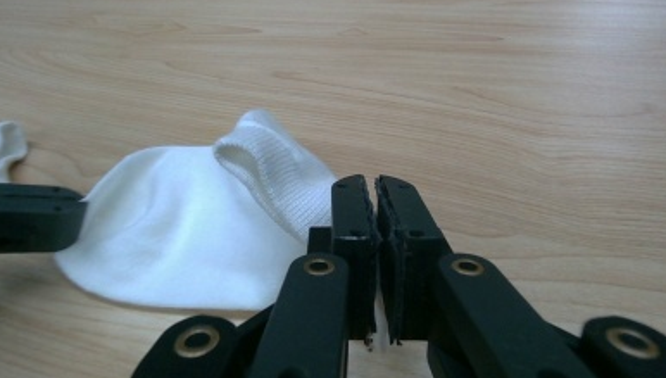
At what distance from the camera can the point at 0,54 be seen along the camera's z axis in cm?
32.5

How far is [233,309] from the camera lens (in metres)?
0.136

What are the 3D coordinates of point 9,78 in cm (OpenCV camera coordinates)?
(-25.4, -8.7, 29.4)

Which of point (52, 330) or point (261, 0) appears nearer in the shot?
point (52, 330)

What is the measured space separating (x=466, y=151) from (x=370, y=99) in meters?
0.066

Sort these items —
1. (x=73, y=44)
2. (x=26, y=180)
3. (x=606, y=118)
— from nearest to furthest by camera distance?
(x=606, y=118), (x=26, y=180), (x=73, y=44)

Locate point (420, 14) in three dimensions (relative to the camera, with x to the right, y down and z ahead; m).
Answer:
(0.064, -0.129, 0.273)

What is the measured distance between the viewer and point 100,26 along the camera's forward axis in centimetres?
33.4

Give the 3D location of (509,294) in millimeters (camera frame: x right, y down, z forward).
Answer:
(29, 17, 62)

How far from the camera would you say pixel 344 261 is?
72 mm

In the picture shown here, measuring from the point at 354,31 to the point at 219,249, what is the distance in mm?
187

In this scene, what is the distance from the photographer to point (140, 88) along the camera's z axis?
0.258 m

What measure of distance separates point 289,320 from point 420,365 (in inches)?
3.40

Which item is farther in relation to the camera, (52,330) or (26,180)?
(26,180)

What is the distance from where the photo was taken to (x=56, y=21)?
0.356 m

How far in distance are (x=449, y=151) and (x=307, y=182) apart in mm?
84

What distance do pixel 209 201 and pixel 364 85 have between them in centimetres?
11.5

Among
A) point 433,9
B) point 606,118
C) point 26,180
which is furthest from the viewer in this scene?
point 433,9

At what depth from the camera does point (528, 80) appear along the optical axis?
0.689ft

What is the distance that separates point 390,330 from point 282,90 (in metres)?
0.184

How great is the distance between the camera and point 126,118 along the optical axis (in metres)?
0.239

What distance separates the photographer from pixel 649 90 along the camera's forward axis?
0.630ft

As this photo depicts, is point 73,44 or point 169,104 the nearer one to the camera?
point 169,104
